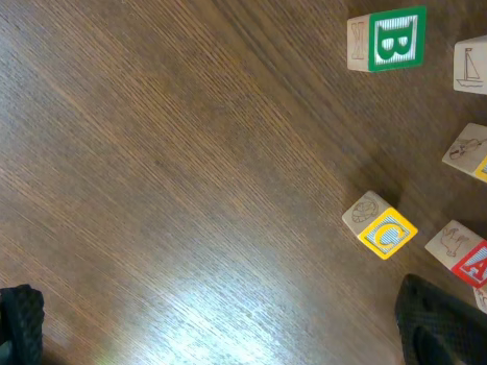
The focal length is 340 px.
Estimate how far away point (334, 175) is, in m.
0.240
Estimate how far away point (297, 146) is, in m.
0.233
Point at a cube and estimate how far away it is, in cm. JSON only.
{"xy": [464, 252], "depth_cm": 23.0}
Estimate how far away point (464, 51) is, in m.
0.202
